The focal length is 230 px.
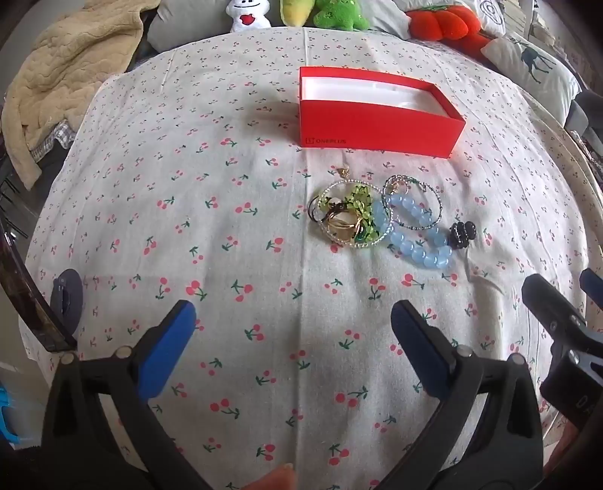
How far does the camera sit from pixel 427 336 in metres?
0.071

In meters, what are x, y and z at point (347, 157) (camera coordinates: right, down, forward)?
(0.055, -0.080, 0.217)

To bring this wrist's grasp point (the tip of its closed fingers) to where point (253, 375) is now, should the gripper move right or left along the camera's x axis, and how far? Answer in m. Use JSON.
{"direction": "left", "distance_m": 0.023}

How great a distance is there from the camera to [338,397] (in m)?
0.111

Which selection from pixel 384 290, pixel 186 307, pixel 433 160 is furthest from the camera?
pixel 433 160

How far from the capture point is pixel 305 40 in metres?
0.342

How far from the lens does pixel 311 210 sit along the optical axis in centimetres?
18.4

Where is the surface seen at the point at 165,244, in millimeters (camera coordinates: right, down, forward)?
(-106, 6, 173)

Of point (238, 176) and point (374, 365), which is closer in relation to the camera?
point (374, 365)

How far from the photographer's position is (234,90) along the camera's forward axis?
0.285 meters

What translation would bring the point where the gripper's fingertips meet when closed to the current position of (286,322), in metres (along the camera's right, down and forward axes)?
(-0.003, 0.018, 0.007)

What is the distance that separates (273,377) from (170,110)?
1.228 ft

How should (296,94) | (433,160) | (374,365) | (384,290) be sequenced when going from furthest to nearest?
(296,94), (433,160), (384,290), (374,365)

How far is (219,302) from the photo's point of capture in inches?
5.78

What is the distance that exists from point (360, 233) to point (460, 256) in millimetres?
93

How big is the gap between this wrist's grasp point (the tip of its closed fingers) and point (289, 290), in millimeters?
19

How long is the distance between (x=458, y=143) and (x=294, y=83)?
0.245 meters

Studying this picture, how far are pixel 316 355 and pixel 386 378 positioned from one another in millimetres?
47

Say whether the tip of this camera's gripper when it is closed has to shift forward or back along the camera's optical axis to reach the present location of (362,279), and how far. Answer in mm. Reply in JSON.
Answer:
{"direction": "forward", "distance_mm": 23}

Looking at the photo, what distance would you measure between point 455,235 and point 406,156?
4.13 inches

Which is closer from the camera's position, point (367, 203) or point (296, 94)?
point (367, 203)

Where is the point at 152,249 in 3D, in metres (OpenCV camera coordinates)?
(-0.118, 0.010, 0.171)

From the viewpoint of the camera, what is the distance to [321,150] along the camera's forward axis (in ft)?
0.733

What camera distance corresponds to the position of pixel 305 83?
0.221 m

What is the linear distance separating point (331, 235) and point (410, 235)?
0.223ft

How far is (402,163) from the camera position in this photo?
0.210 meters
